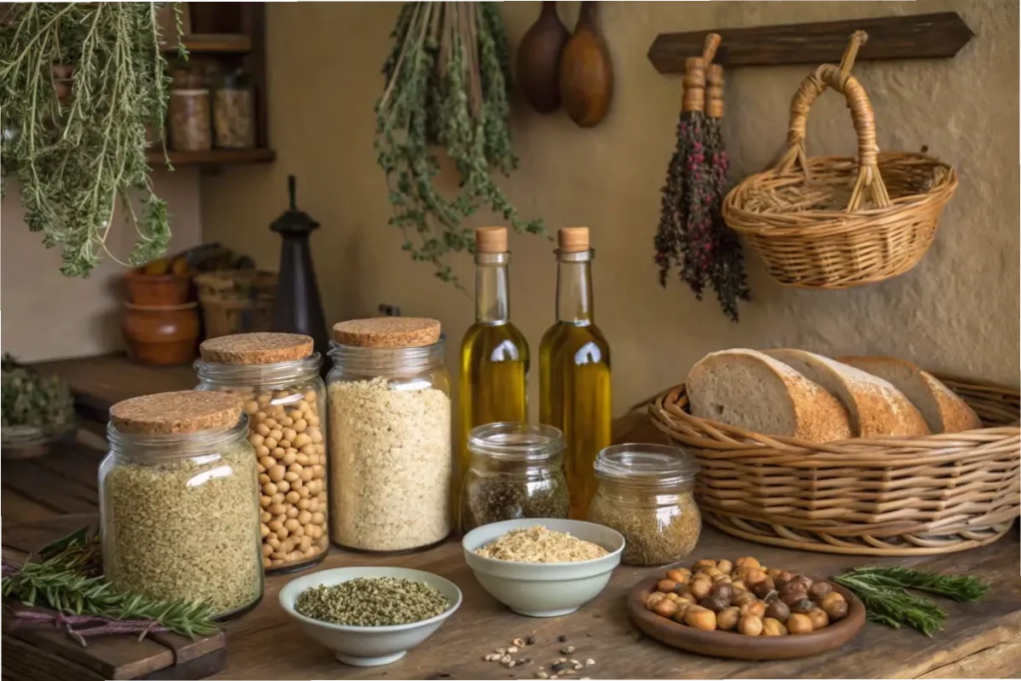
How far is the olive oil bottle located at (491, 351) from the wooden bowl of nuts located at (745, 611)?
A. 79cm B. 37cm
B. 37cm
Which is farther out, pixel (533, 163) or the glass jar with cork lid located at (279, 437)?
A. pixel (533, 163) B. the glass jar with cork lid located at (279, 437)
A. pixel (533, 163)
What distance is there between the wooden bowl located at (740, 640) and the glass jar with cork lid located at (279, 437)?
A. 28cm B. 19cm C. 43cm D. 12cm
C. 43cm
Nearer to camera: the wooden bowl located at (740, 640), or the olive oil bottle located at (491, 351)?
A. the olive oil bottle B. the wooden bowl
B. the wooden bowl
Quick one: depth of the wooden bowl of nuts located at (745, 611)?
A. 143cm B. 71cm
A. 143cm
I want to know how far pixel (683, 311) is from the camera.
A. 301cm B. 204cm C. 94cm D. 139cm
B. 204cm
